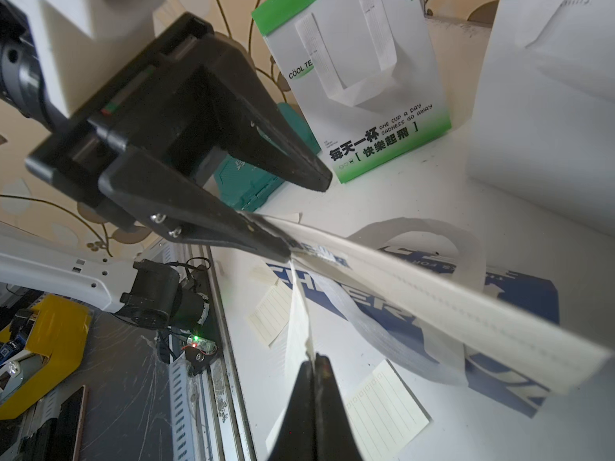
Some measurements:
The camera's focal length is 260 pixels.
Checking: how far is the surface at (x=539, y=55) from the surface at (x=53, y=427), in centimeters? Just about 98.5 cm.
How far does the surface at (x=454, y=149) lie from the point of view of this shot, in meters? Its depth is about 0.408 m.
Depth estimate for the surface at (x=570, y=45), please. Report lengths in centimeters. That's 22.9 cm.
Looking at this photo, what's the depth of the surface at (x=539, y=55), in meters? 0.247 m, roughly.
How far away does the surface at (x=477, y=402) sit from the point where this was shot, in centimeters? The camera is 26.4 cm from the surface at (x=477, y=402).
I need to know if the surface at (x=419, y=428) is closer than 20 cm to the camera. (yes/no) No
